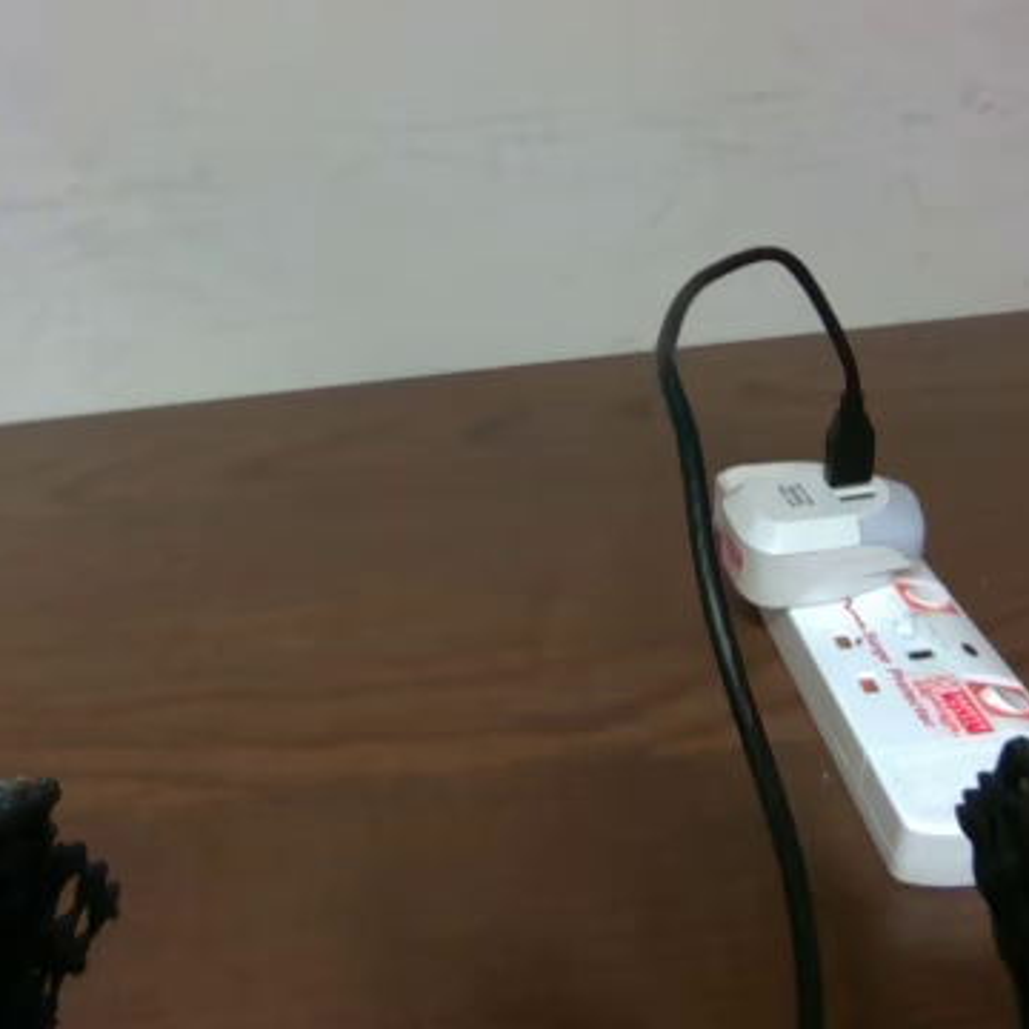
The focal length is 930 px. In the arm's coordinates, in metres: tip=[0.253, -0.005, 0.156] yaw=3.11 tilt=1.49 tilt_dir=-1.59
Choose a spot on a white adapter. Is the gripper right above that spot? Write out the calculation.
White adapter: pixel (813, 515)
Spot straight below the gripper: below the image
Gap right in the image: about 0.104 m
Gap up in the image: about 0.223 m
Image right, in the arm's axes = (cos(yaw), sin(yaw)) = (cos(3.11), sin(3.11)) = (-1.000, 0.032)
Image up, in the arm's axes = (-sin(yaw), cos(yaw)) = (-0.032, -1.000)
Move = gap right * image right + gap up * image up = 0.104 * (-1.000, 0.032) + 0.223 * (-0.032, -1.000) = (-0.111, -0.220) m
Goal = tip + move = (0.253, -0.005) + (-0.111, -0.220) = (0.142, -0.225) m
Length of the move = sqrt((-0.111)^2 + (-0.220)^2) = 0.246 m
Lined up (within 0.02 m)? 0.246 >= 0.02, so no
